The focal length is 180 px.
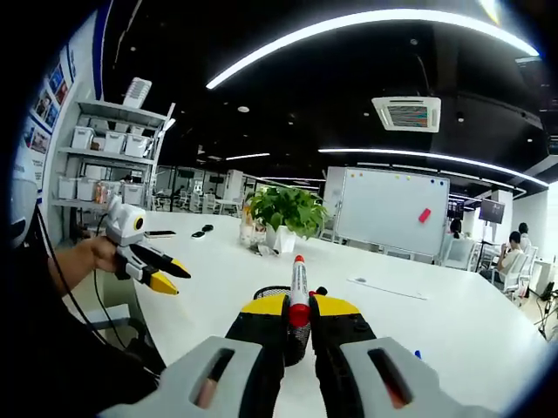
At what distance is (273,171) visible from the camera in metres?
5.387

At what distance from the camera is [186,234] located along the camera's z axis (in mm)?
815

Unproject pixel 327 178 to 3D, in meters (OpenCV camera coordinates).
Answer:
(0.989, -0.955, 5.126)

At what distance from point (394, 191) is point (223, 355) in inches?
57.85

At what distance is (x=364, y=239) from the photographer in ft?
4.528

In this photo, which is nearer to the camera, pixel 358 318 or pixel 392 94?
pixel 358 318

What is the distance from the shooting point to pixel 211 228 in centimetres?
105.5

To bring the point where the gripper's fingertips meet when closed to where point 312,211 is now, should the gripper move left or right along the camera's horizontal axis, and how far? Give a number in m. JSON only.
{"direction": "right", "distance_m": 0.075}

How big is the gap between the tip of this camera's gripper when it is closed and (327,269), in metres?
0.587

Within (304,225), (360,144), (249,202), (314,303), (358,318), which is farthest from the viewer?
(360,144)

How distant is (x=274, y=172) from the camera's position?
5380 mm

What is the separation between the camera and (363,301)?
42.4cm

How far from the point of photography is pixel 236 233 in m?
1.083

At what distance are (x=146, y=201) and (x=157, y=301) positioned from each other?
2.223m

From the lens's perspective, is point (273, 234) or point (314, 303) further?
point (273, 234)

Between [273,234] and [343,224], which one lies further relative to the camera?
[343,224]

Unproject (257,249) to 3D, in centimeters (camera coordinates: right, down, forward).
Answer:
(-15.3, 16.2, 78.3)

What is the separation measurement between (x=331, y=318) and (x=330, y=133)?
13.200ft

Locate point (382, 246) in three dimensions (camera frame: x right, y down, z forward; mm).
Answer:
(695, 261, 1292)

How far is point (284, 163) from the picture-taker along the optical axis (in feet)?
17.455

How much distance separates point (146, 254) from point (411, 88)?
9.354 feet

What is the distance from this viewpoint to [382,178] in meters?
1.320

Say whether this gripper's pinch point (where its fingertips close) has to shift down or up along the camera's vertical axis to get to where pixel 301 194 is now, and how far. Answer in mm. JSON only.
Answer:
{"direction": "up", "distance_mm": 137}

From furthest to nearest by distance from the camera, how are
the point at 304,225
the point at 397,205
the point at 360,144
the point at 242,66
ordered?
the point at 360,144, the point at 242,66, the point at 397,205, the point at 304,225

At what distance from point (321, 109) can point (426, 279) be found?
3032mm

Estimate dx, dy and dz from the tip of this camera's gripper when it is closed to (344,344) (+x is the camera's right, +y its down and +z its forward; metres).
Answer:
(0.008, -0.005, -0.073)

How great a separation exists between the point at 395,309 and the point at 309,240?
0.889m
